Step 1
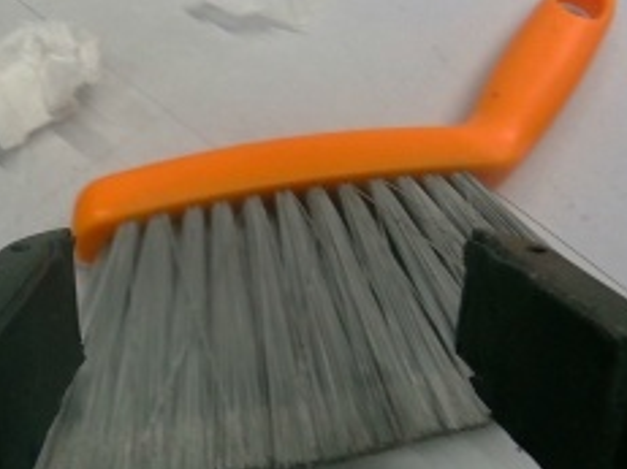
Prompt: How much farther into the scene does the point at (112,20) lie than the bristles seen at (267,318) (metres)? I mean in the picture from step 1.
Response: About 0.082 m

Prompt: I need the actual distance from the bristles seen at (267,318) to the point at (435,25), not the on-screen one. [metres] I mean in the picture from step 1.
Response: About 0.149 m

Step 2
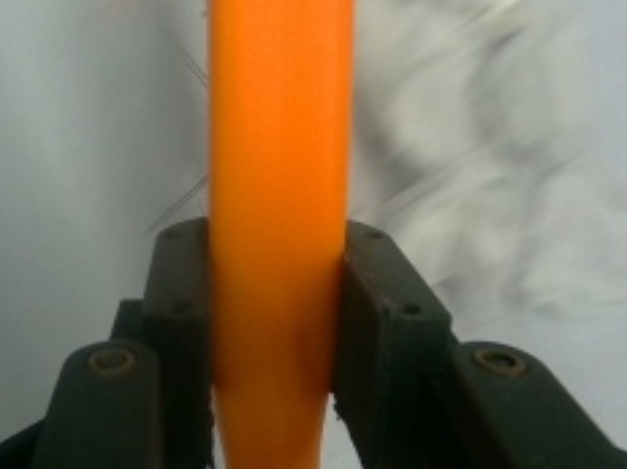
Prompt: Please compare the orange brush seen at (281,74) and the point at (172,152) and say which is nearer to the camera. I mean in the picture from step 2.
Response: The orange brush seen at (281,74)

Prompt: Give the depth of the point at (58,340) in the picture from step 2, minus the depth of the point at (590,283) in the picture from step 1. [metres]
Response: 0.099 m

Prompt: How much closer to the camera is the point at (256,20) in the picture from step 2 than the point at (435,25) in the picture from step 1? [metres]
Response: 0.137 m

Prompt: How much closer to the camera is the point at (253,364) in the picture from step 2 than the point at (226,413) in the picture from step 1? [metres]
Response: 0.025 m

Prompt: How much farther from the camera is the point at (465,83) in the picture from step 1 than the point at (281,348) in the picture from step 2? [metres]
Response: 0.114 m

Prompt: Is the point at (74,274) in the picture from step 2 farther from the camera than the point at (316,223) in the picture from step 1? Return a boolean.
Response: True

